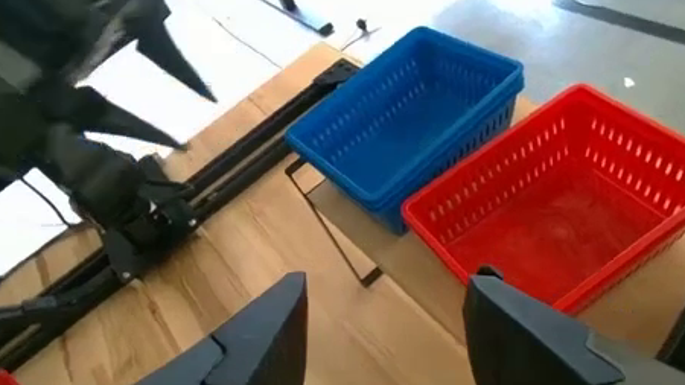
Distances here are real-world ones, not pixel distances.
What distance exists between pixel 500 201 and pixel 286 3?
8.180 ft

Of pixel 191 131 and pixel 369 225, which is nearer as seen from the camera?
pixel 369 225

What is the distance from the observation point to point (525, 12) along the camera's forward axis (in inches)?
83.57

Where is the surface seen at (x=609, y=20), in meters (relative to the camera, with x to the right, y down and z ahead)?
(1.045, -0.673, 1.934)

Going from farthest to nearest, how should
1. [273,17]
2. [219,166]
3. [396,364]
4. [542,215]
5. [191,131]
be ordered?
[273,17] → [191,131] → [219,166] → [396,364] → [542,215]

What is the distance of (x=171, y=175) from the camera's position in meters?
0.751

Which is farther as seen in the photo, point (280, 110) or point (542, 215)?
point (280, 110)

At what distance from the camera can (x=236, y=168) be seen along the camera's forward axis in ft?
2.346

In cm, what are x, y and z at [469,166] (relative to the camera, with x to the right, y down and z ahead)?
(8.5, -1.7, 32.9)

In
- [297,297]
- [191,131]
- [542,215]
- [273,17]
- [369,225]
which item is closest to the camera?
[297,297]

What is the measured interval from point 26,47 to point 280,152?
16.69 inches

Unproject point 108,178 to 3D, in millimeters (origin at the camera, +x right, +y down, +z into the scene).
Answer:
(-271, -16, 569)

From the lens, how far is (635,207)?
0.331m

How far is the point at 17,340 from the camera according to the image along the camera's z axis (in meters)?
0.631

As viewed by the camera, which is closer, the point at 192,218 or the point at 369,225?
the point at 369,225

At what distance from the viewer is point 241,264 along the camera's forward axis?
0.608 m

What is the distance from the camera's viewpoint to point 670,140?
0.961ft

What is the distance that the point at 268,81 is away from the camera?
82.4 centimetres

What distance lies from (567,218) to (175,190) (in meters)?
0.518

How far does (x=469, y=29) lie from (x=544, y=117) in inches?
78.79

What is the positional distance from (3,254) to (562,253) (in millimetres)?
810

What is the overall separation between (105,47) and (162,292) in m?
0.383

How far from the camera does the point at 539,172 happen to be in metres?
0.362
